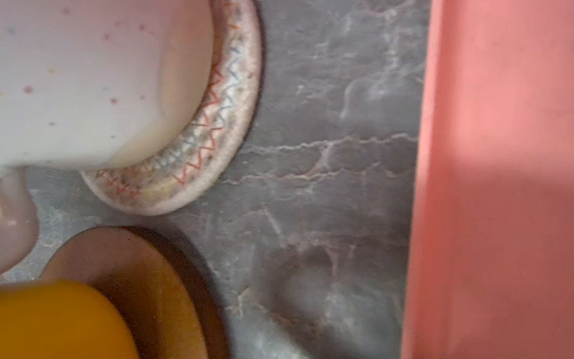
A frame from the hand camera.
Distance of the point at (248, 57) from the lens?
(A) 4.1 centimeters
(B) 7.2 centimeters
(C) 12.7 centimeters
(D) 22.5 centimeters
C
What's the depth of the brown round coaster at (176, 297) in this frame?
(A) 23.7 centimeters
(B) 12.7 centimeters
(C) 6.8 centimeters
B
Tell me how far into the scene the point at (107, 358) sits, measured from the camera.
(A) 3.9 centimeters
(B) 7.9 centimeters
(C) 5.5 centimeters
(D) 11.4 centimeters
D
